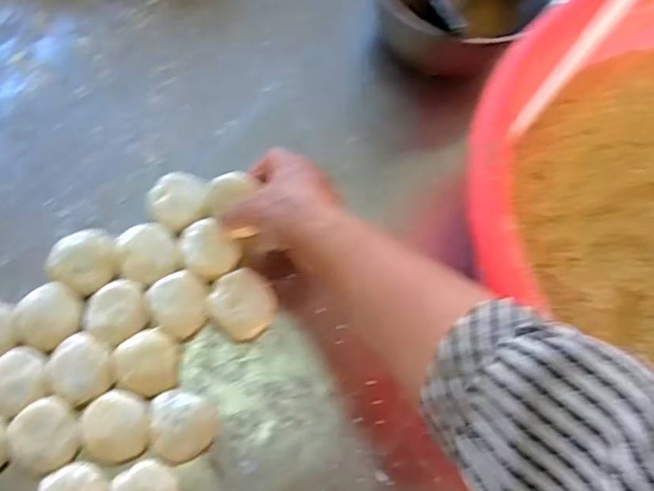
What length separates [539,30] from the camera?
462mm

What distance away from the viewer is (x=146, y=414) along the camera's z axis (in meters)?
0.434

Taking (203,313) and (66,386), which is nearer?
(66,386)

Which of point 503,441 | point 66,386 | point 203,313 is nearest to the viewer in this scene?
point 503,441

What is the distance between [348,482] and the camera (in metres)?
0.459

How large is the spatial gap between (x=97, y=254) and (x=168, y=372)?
0.410 ft

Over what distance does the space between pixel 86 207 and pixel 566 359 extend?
411 mm

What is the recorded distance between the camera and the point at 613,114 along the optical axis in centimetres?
51.4

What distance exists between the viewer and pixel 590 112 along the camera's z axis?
51.1 centimetres

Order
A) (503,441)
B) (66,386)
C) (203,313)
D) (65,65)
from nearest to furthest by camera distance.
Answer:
(503,441)
(66,386)
(203,313)
(65,65)

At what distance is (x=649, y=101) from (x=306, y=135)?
0.913 feet

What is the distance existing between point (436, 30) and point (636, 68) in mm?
163

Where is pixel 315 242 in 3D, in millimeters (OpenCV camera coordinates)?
(-12, 0, 400)

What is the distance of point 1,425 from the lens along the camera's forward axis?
15.91 inches

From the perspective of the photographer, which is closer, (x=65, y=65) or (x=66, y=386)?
(x=66, y=386)

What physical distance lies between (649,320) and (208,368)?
1.074ft

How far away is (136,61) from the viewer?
0.586m

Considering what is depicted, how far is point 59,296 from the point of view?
18.10 inches

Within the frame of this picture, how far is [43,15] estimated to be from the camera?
58.3cm

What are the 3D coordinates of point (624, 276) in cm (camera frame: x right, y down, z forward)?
(20.4, 2.6, 45.8)

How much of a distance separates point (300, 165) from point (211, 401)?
8.08 inches

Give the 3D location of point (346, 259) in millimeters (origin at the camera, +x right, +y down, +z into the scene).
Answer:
(8, 11, 381)
